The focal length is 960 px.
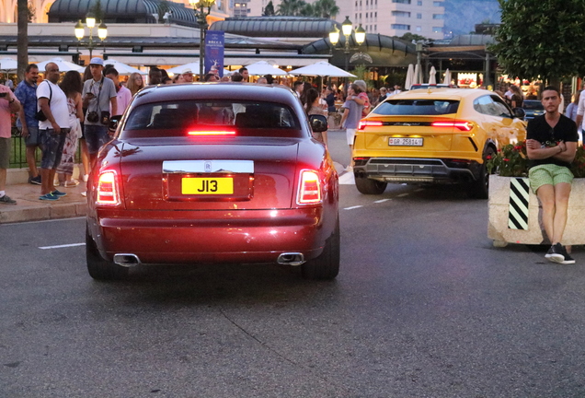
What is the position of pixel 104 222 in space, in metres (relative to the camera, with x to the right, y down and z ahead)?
(-1.28, 0.16, 6.55)

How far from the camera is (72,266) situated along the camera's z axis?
8.21 m

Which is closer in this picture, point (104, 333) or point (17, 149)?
point (104, 333)

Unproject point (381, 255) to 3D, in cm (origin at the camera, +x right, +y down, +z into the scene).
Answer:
(82, 52, 891)

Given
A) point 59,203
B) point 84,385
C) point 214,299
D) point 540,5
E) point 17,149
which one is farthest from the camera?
point 540,5

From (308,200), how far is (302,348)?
1425mm

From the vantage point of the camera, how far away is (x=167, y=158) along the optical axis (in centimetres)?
652

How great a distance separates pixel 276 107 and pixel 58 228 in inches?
167

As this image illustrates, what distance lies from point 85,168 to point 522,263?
28.2ft

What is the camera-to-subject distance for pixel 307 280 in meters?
7.56

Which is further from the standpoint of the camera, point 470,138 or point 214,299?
point 470,138

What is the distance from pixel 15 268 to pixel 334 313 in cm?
316

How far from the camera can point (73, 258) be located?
8672mm

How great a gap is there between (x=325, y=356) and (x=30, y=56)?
1770 inches

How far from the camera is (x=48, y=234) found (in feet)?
34.0

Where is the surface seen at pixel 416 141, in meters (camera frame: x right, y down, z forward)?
(1.71, -0.80, 13.33)

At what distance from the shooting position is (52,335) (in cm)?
576

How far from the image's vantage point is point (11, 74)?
57.2m

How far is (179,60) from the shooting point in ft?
155

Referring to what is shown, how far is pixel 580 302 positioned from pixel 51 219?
7168 mm

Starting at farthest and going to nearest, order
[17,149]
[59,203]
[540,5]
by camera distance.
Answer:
[540,5], [17,149], [59,203]

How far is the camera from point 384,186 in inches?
600

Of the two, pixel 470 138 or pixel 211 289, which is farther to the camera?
pixel 470 138
